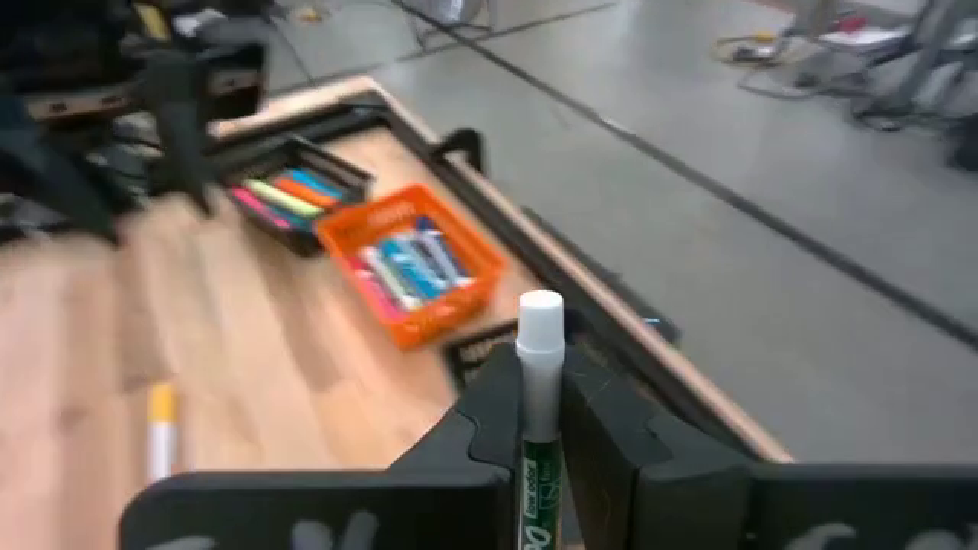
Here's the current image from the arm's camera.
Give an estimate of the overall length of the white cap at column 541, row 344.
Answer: 0.029m
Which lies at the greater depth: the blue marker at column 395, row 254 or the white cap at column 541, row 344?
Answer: The blue marker
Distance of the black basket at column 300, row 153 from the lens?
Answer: 0.588m
